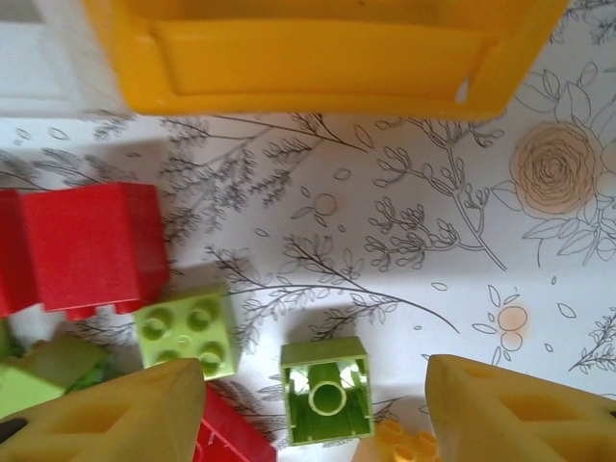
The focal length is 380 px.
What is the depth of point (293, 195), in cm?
15.1
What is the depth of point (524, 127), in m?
0.153
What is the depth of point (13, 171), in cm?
14.5
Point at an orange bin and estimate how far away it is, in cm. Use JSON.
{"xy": [424, 58], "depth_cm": 11.2}
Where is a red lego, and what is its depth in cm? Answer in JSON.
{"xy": [97, 244], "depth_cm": 11.8}
